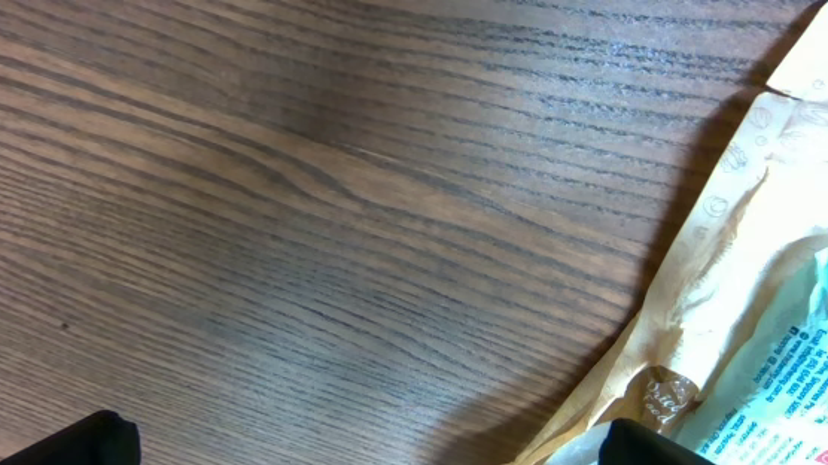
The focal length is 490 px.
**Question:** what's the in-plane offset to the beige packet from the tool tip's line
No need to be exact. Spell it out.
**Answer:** Eleven centimetres right / three centimetres up

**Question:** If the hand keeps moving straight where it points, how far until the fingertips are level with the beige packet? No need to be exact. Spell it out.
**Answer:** Five centimetres

